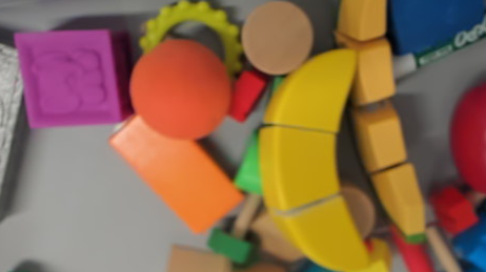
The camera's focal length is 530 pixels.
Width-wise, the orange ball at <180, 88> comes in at 5.7 centimeters.
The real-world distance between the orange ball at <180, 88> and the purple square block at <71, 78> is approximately 6.7 centimeters.
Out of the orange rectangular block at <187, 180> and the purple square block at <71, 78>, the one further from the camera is the orange rectangular block.
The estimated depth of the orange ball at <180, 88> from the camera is 30.3 centimeters.
